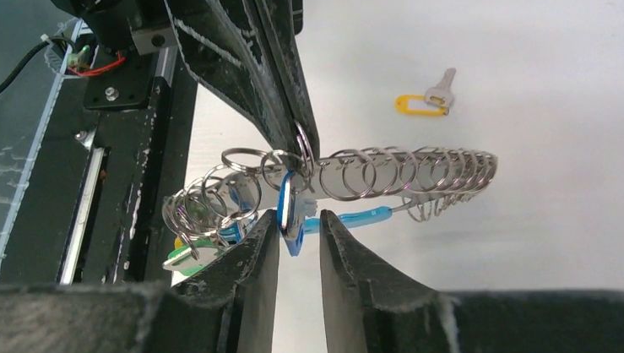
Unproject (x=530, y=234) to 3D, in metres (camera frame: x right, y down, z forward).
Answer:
(0.178, 0.047, 0.298)

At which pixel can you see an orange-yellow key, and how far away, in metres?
(422, 100), 0.359 metres

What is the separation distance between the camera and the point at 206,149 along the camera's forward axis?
0.353 metres

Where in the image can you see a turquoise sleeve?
[362, 219]

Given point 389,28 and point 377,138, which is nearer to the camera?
point 377,138

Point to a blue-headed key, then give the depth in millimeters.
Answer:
[287,214], 131 millimeters

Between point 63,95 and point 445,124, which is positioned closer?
point 445,124

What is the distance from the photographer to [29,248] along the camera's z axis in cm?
31.7

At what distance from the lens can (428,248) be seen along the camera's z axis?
0.299 metres

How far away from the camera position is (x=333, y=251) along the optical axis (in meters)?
0.101

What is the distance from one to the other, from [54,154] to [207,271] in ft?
1.188

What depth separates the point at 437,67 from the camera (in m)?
0.376

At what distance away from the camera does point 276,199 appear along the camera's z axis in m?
0.138

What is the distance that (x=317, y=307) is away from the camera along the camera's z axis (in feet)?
0.937

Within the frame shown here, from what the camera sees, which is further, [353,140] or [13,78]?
[13,78]

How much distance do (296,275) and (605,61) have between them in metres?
0.367

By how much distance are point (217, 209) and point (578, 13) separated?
0.449m

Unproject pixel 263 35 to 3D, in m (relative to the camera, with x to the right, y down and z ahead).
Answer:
(-0.016, -0.046, 0.116)

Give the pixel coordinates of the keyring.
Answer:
[365, 172]

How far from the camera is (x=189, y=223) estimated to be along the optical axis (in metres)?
0.147

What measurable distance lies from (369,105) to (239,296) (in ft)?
1.032
